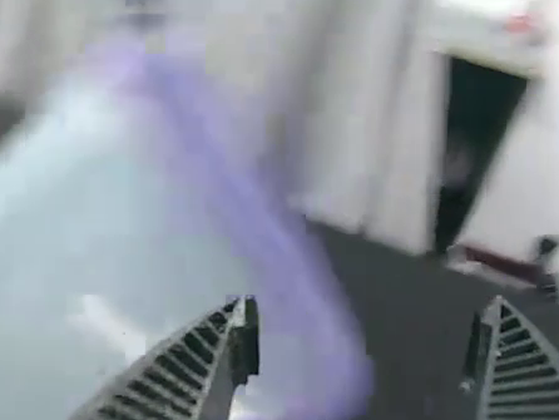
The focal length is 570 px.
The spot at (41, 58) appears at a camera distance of 68 cm.
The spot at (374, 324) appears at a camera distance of 39 cm.
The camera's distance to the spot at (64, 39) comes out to 66 cm.
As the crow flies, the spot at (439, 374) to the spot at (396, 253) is 12 cm.
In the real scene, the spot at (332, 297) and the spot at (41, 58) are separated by 48 cm, point to point.
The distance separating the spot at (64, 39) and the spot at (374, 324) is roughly 49 cm.
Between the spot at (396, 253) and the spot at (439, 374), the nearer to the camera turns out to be the spot at (439, 374).
